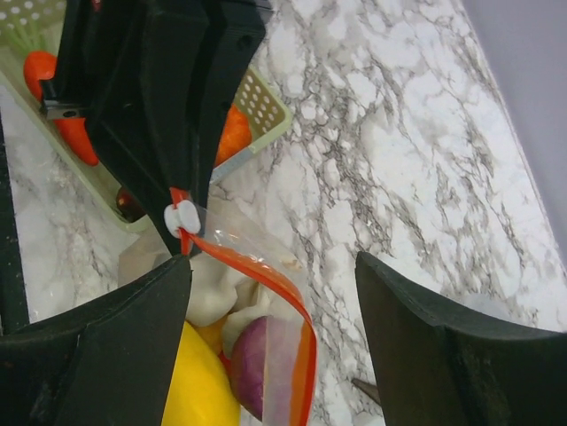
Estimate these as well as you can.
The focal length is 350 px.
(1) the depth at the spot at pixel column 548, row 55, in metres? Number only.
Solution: 0.506
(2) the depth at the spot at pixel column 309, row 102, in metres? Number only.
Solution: 0.480
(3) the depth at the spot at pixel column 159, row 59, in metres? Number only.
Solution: 0.126
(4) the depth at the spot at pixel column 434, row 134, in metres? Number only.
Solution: 0.524
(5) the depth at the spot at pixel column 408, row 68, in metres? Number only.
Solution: 0.539
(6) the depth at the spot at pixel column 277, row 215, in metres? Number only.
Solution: 0.432
